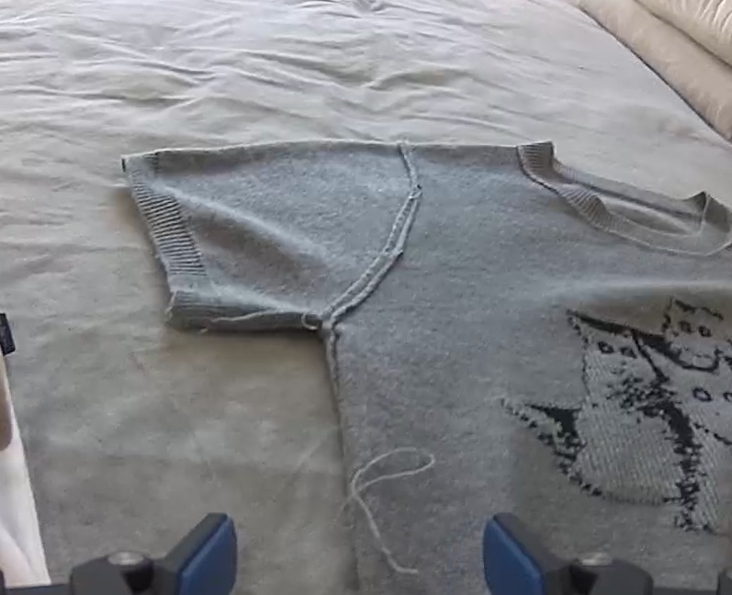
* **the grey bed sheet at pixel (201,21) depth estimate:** 60.7 cm
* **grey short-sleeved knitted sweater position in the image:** (549,416)
